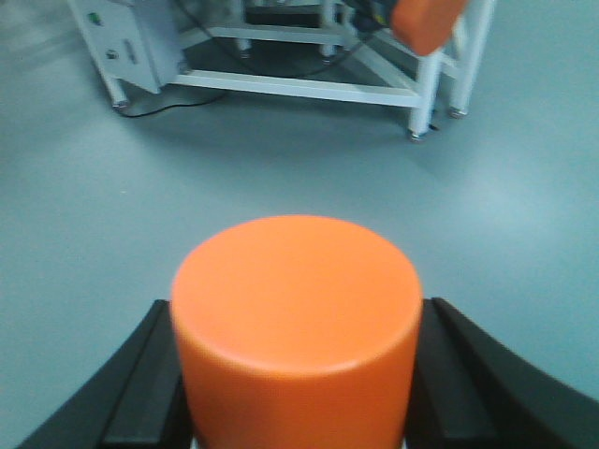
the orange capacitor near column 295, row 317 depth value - 3.1 in
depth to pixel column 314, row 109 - 68.4 in
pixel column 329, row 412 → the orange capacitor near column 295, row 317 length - 0.6 in
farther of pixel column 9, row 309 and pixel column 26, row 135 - Pixel column 26, row 135
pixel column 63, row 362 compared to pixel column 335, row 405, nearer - Pixel column 335, row 405
